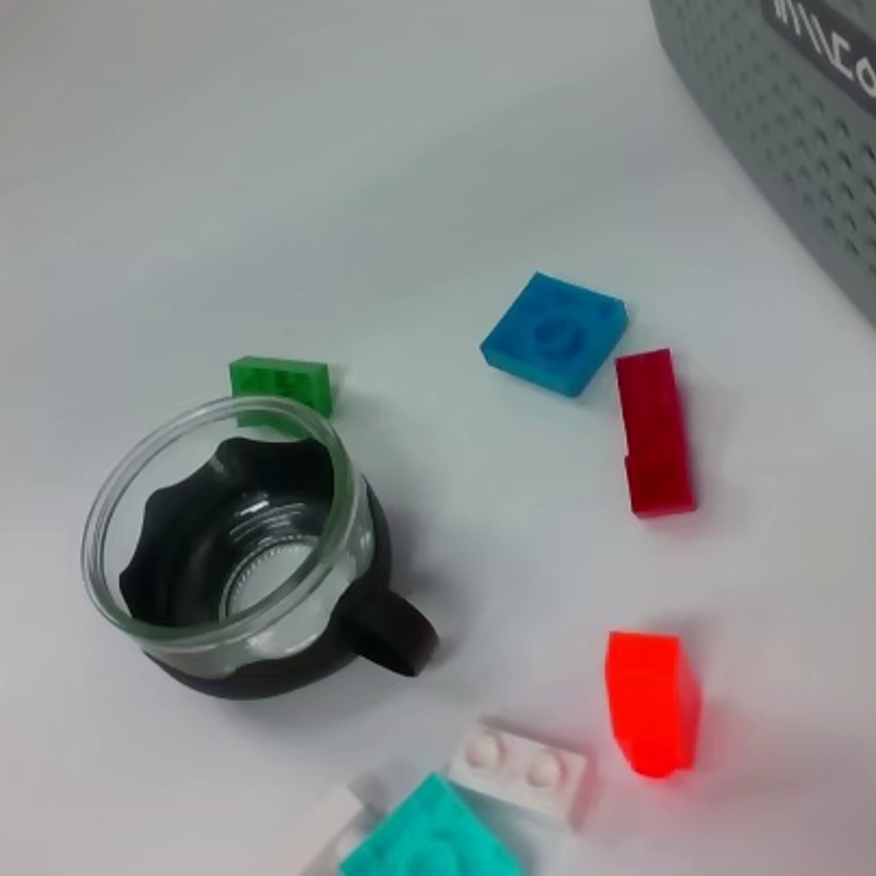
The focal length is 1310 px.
To be in the horizontal centre of the wrist-camera image, the red block at pixel [651, 686] would need to be nudged to the left.
The red block at pixel [651, 686] is the target; the vertical direction the blue block at pixel [560, 328] needs to travel in the image is down.
